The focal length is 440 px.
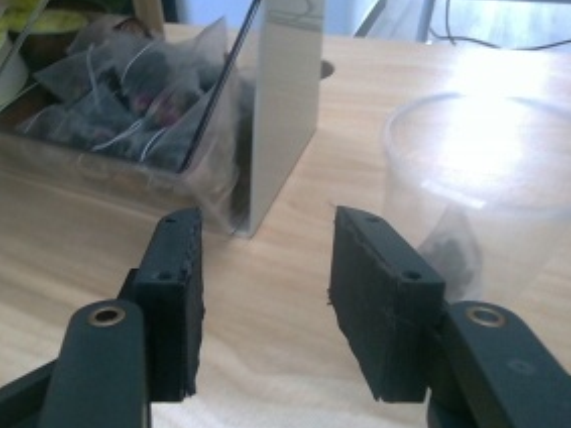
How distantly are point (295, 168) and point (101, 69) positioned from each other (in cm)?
13.5

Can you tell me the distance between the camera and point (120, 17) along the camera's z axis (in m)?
0.264

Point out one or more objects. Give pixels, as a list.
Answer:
- clear plastic cup [511,178]

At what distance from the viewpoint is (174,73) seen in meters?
0.236

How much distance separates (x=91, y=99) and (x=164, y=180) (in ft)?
0.271

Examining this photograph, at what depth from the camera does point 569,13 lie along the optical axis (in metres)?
2.087

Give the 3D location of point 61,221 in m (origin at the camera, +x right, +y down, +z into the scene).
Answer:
(-0.139, 0.004, 0.258)

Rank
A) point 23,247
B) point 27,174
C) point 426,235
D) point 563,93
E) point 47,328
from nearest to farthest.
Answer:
1. point 426,235
2. point 47,328
3. point 23,247
4. point 27,174
5. point 563,93

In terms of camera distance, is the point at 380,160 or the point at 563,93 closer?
the point at 380,160

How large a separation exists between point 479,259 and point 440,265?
13mm

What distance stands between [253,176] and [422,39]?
176.8 centimetres

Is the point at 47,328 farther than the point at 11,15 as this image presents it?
No

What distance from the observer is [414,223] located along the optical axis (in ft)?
0.503

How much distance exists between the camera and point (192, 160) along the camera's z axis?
0.171 meters

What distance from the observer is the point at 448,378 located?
7.2cm

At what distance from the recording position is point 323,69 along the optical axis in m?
0.407

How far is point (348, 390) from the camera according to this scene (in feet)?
0.607

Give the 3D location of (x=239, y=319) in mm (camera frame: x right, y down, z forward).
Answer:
(-23, 51, 209)
